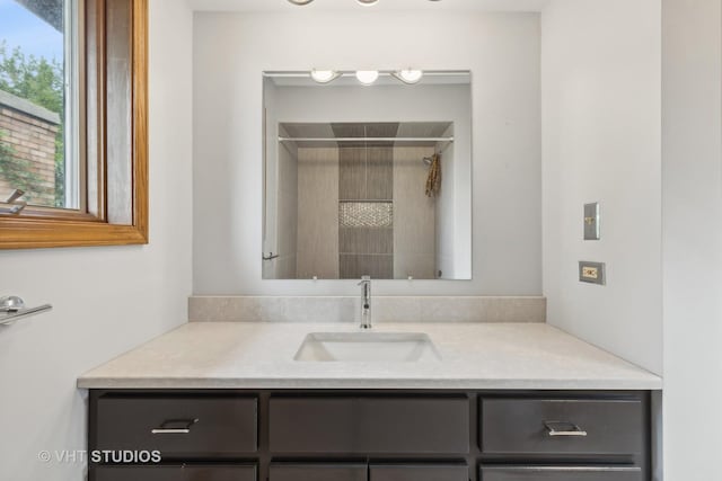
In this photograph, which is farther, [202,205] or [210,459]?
[202,205]

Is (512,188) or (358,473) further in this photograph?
(512,188)

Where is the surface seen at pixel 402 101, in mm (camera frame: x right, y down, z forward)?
(185, -624, 1752)

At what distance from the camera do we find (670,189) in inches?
41.0

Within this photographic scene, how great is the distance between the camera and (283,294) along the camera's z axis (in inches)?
69.6

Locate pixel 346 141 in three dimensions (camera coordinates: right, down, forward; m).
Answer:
(-0.06, -0.44, 1.74)

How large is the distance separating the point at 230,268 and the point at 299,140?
66cm

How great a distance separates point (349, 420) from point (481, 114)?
4.58 ft

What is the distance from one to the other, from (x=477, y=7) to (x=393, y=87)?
501mm

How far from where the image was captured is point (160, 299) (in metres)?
1.49

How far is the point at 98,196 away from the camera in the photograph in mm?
1299

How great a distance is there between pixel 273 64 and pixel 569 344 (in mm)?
1666

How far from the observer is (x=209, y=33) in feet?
5.75

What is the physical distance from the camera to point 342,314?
1.72 meters

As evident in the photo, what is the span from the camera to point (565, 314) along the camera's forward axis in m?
1.56

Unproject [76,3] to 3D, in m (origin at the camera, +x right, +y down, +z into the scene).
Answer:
(-0.93, -0.77, 1.27)

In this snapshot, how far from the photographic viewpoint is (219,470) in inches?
41.3

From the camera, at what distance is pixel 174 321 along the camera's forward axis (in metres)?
1.60

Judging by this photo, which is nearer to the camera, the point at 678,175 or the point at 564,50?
the point at 678,175

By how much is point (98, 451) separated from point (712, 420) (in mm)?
1638

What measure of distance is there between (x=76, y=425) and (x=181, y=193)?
94 centimetres
